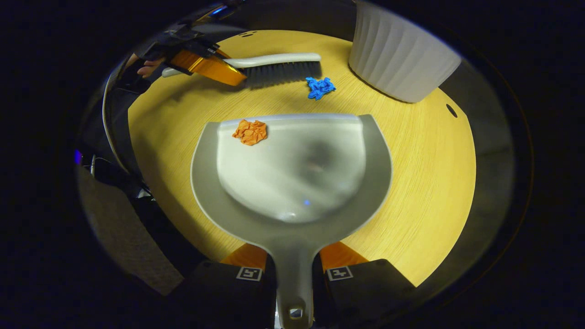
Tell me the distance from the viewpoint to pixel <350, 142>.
6.6 inches
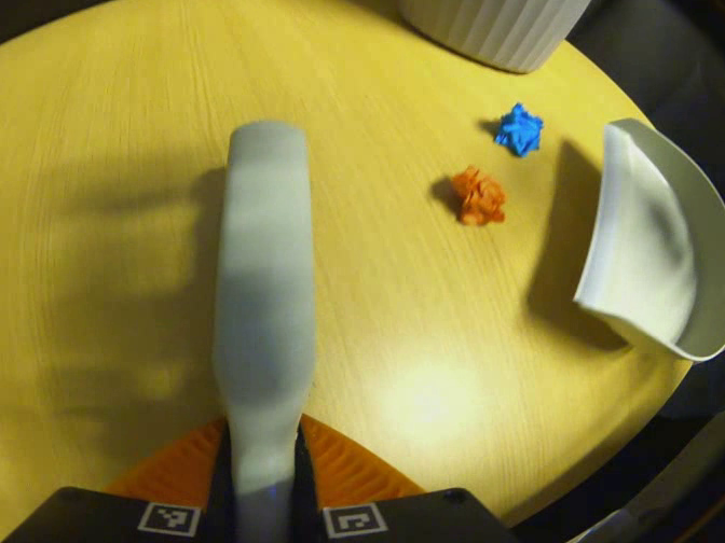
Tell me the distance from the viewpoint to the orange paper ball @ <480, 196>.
7.7 inches
